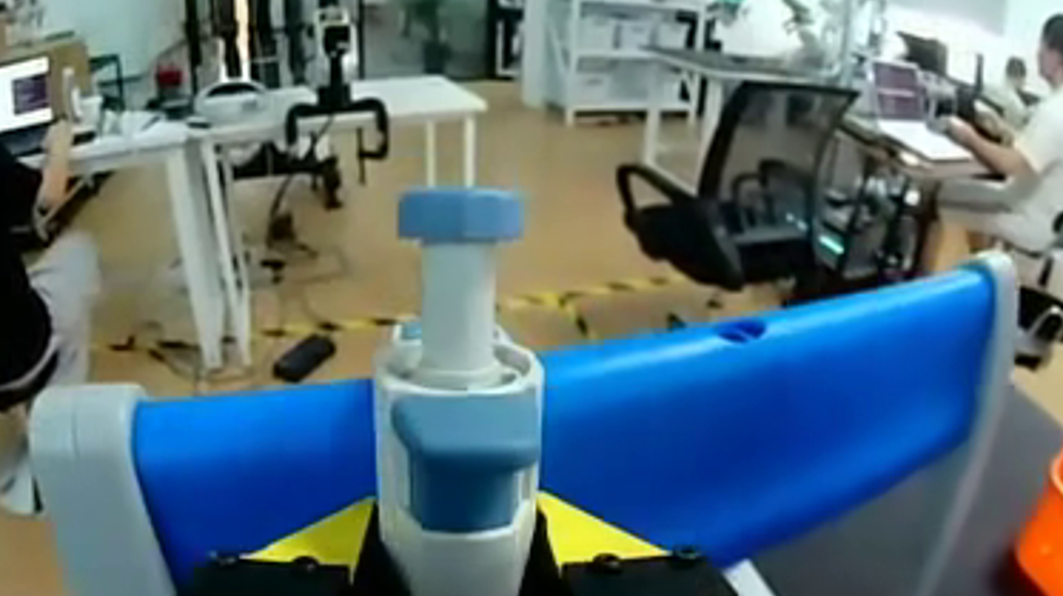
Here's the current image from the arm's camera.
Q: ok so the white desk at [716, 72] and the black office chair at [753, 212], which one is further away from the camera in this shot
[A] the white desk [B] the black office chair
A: A
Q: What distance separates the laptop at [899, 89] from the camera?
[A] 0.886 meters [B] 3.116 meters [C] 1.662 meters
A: C
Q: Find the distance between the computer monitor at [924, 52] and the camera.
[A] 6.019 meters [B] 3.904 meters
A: B
